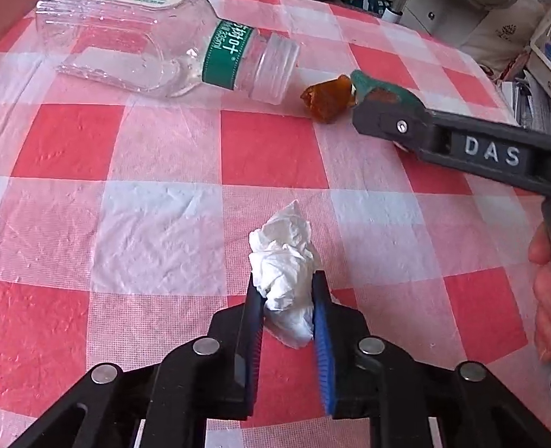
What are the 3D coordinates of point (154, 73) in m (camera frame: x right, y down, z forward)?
(-0.065, -0.079, 0.158)

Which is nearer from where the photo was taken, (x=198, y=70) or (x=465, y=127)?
(x=465, y=127)

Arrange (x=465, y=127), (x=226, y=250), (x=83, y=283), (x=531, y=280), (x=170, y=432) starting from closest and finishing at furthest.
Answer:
(x=170, y=432) < (x=465, y=127) < (x=83, y=283) < (x=226, y=250) < (x=531, y=280)

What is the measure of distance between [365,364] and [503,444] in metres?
0.04

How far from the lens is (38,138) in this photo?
14.3 centimetres

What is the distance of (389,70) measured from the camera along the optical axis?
0.841 ft

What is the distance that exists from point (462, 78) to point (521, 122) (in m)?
0.62

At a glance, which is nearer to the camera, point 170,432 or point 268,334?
point 170,432

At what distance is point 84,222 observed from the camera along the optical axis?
0.428 ft

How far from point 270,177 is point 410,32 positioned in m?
0.29

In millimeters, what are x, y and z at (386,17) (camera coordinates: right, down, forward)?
(296, -545, 734)

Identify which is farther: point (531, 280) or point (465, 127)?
point (531, 280)

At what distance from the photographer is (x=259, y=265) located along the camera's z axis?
0.11m

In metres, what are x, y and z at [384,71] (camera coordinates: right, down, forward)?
(0.092, -0.128, 0.253)

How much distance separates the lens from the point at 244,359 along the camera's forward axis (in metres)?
0.08

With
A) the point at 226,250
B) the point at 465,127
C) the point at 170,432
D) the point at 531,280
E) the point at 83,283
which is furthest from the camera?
the point at 531,280

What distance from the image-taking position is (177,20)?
0.464 feet

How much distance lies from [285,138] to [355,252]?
0.07 m

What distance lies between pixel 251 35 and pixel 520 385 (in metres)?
0.24

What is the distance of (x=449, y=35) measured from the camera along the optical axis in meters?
0.78

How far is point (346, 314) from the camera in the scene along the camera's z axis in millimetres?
96

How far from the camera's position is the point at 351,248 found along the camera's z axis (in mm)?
158

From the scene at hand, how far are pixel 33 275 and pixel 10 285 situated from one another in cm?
1.3
